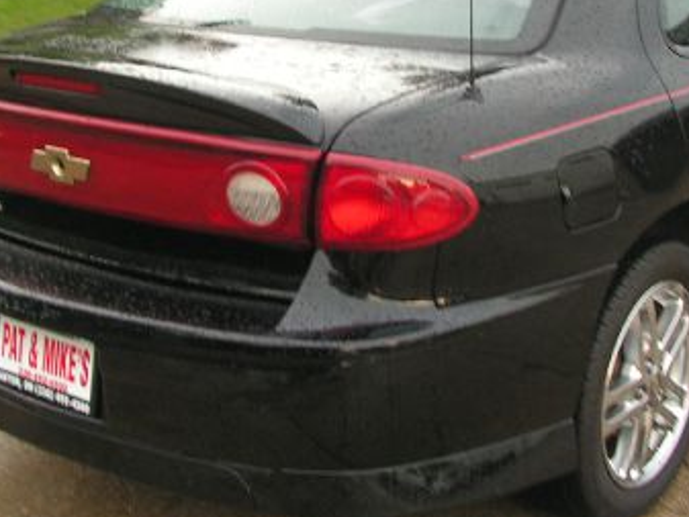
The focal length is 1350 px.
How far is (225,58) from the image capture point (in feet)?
9.82

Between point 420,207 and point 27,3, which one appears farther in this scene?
point 27,3

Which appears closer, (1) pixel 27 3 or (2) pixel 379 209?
(2) pixel 379 209

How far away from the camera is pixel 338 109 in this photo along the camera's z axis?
2.67 meters

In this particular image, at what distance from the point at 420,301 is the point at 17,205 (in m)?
1.05

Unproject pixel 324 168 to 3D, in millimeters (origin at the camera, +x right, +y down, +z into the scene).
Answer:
(-39, -172, 2587)

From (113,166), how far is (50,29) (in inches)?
32.3

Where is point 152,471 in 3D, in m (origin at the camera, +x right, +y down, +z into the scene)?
(-0.40, 0.44, 2.84)

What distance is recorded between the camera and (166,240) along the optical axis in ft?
9.27

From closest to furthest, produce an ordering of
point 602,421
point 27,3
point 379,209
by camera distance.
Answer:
point 379,209
point 602,421
point 27,3

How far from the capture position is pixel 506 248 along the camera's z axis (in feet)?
8.91

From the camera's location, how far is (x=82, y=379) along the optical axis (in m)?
2.88

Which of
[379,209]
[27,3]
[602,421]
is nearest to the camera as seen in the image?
[379,209]

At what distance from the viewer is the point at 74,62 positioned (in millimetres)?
2946

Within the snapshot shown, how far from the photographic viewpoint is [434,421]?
2.69 metres

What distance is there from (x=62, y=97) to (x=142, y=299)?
0.49 meters

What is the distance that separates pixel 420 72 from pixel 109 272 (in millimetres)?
794

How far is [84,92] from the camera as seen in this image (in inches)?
113

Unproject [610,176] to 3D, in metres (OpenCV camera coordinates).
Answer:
(0.58, -0.18, 2.96)

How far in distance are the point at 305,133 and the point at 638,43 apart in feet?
3.34

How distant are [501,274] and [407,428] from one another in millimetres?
359

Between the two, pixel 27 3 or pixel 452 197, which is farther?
pixel 27 3

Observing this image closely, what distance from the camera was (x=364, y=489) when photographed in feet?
8.84
